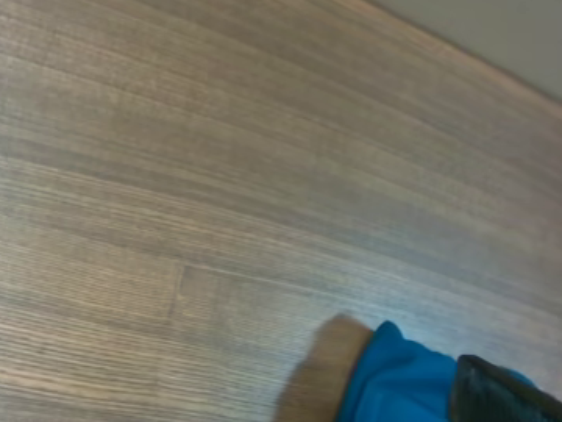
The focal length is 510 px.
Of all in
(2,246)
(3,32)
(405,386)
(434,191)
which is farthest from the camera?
(434,191)

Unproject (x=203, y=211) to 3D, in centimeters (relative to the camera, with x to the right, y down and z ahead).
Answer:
(-5.6, 0.1, 36.3)

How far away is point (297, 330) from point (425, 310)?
0.126 m

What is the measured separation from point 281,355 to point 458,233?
0.211 meters

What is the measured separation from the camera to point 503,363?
48.2 cm

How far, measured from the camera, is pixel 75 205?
318 mm

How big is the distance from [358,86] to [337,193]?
0.102 m

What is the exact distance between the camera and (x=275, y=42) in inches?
16.60

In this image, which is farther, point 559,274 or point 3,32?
point 559,274

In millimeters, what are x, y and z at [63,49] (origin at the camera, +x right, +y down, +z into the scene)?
(-151, -112, 332)

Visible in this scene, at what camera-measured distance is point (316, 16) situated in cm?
44.8

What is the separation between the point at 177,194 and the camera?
1.165ft

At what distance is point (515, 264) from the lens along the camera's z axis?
0.514 m

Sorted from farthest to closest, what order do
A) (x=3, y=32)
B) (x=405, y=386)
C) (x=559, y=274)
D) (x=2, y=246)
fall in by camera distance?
(x=559, y=274) → (x=405, y=386) → (x=3, y=32) → (x=2, y=246)

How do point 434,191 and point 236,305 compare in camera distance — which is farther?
point 434,191

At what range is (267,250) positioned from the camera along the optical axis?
1.258ft

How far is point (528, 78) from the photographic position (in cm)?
56.6

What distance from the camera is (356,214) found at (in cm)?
43.1

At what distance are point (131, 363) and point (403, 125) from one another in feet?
1.024

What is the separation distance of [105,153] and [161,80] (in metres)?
0.072

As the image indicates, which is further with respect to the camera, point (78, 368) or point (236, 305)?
point (236, 305)

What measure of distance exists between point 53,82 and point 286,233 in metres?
0.201

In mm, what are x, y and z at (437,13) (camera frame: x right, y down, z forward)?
(143, -182, 486)
